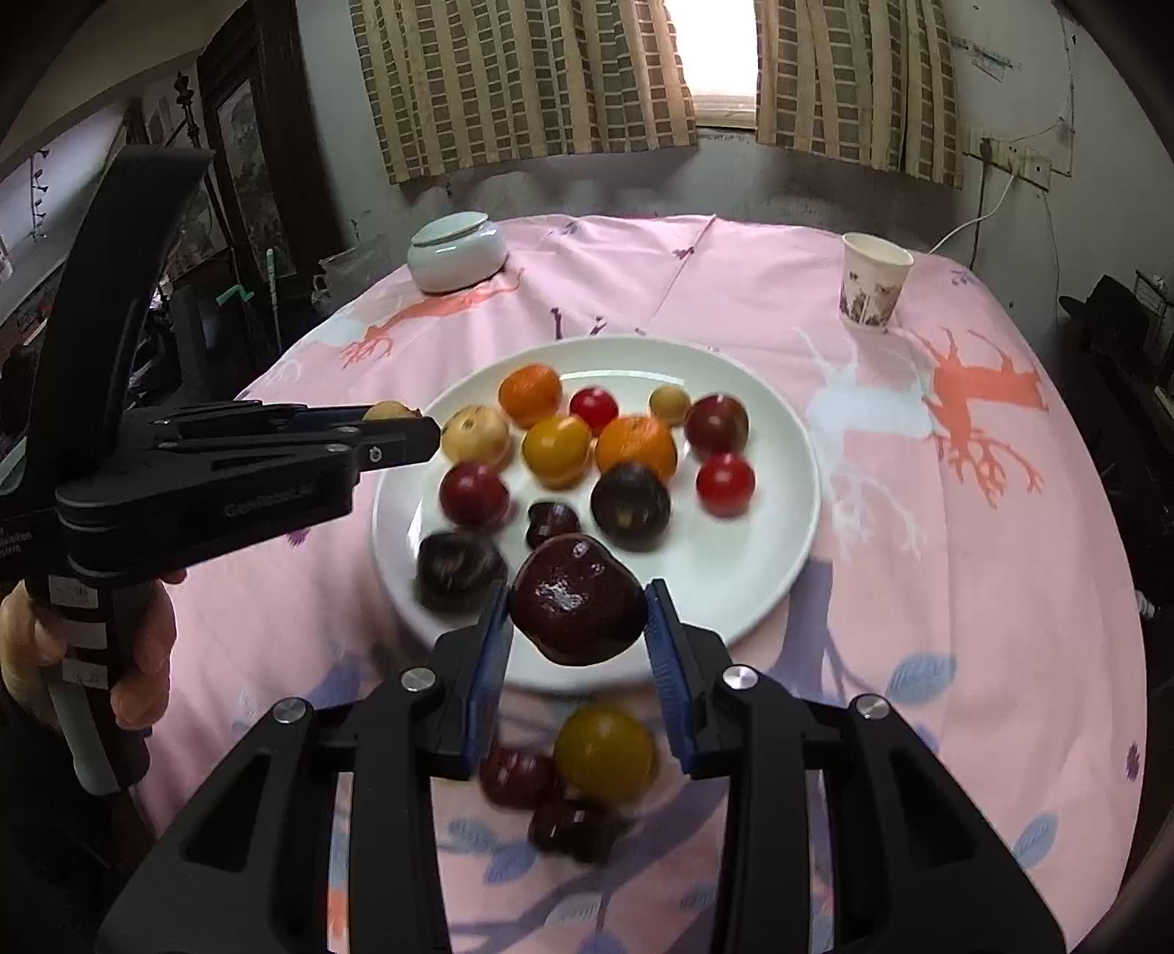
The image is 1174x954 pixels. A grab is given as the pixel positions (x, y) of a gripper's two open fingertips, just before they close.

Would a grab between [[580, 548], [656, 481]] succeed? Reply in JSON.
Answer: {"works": true}

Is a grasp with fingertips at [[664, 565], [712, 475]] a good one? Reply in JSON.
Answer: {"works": false, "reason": "slips"}

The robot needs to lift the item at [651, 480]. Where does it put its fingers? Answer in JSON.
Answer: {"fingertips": [[573, 528], [690, 515]]}

